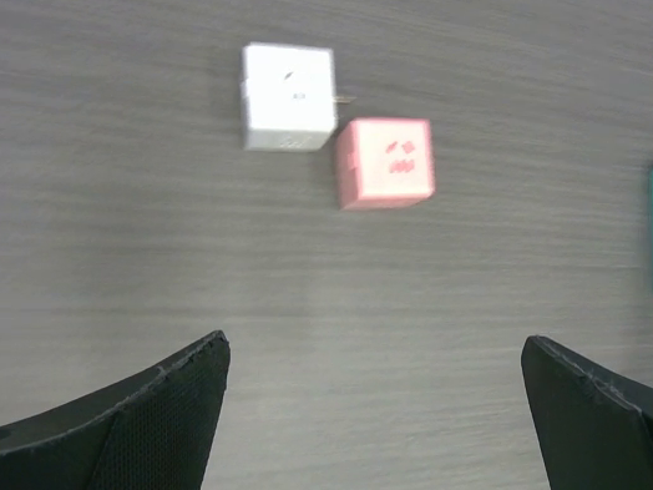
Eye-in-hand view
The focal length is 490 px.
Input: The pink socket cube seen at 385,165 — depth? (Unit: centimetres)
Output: 36.6 centimetres
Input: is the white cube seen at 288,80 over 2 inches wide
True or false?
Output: true
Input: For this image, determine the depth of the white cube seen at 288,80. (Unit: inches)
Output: 13.5 inches
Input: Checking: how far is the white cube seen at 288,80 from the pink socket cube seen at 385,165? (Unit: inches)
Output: 3.6 inches
